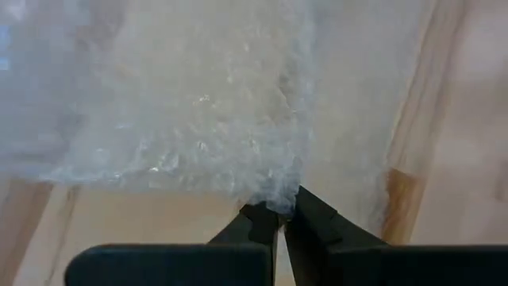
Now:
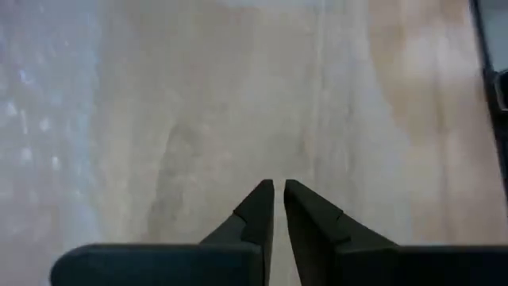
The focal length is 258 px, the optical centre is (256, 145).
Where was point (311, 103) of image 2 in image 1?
[423, 11]
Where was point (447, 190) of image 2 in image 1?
out of view
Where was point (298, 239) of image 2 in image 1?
on the gripper
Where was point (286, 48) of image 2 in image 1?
out of view
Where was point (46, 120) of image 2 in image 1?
out of view
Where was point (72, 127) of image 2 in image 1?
out of view
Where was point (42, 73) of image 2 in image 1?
out of view
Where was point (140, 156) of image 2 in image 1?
[276, 21]
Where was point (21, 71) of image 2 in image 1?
out of view
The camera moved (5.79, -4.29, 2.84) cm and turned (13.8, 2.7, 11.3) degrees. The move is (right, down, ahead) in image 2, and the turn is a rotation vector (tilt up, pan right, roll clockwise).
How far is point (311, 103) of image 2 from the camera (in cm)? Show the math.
Same point in image 1: (423, 11)
Lens distortion: small
Corrected for the turn = (423, 11) rotated by (-13.8, -2.7, -11.3) degrees = (371, 60)
Disparity in x = 371 - 311 = 60 px
Pixels from centre = 371 - 256 = 115 px
Depth = (focal length · move right - pixels from centre · move ahead) / disparity = (258 · 5.79 - 115 · 2.84) / 60 = (1493.82 - 326.6) / 60 = 1167.22 / 60 = 19.5 cm
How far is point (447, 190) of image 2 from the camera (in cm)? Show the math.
Same point in image 1: out of view, so can't triangulate
Depth ≈ 20.9 cm
